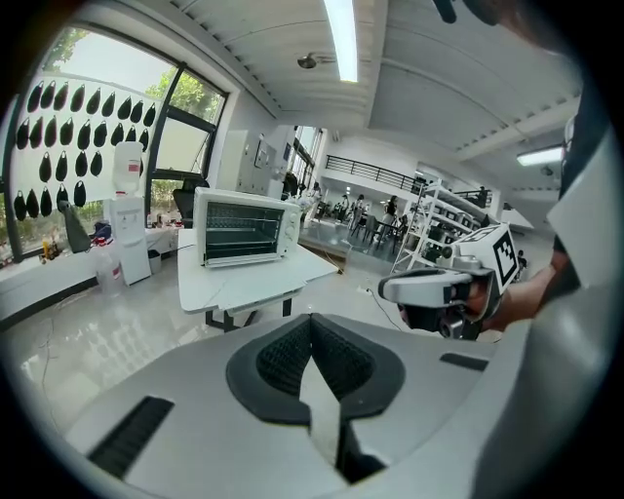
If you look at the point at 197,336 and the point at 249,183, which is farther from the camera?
the point at 249,183

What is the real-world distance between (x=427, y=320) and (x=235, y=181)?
2336 mm

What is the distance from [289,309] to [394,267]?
267.8cm

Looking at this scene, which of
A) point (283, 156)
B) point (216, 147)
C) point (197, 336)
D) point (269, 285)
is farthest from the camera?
point (283, 156)

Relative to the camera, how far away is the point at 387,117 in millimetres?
1911

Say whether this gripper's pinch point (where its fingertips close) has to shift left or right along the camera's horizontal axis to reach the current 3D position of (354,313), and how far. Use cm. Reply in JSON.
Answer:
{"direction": "right", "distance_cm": 50.0}

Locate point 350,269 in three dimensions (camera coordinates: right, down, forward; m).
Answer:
(0.755, 0.459, 2.689)

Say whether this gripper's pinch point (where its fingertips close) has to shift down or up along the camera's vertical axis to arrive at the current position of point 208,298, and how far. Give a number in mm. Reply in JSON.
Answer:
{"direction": "down", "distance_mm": 97}

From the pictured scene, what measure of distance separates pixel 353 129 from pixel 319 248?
7.913 feet

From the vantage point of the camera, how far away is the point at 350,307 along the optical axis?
1.66 m

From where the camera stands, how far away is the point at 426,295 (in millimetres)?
126

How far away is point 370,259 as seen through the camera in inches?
121.56

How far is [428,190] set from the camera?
2184 millimetres

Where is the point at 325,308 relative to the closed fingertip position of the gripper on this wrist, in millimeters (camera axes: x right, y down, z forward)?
(157, 656, 1452)

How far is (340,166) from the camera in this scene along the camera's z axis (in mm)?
4835

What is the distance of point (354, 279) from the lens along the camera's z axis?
2.37 metres

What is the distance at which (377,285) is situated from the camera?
2338 mm

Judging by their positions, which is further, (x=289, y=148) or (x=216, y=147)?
(x=289, y=148)

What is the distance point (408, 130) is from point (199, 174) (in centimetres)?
368.9

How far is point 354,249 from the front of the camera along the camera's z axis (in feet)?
10.56

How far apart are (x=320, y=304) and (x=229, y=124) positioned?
288.5 centimetres

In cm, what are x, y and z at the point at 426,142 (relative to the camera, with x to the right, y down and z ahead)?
(217.0, -191.8, 198.0)

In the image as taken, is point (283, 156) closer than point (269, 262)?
No

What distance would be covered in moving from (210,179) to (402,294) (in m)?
2.73

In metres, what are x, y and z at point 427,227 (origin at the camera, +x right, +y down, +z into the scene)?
(1.875, -0.282, 1.982)

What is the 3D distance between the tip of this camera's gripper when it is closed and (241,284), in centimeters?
42.8

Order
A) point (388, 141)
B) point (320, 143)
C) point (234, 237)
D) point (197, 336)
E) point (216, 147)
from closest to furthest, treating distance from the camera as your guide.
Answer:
1. point (234, 237)
2. point (197, 336)
3. point (216, 147)
4. point (388, 141)
5. point (320, 143)
